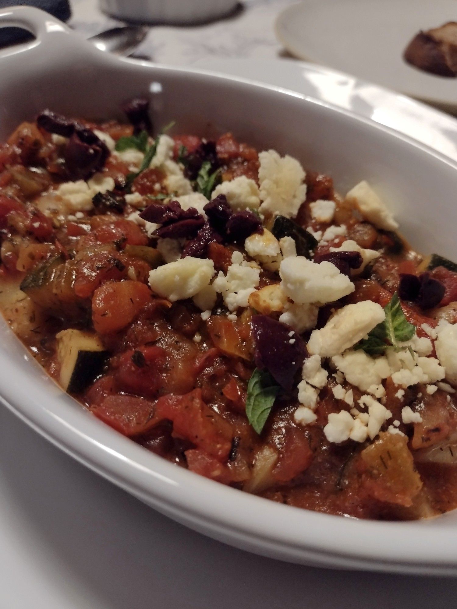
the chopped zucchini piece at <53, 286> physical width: 0.020 m
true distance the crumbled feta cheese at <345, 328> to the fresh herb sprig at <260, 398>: 0.036 m
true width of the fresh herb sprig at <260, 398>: 0.009 m
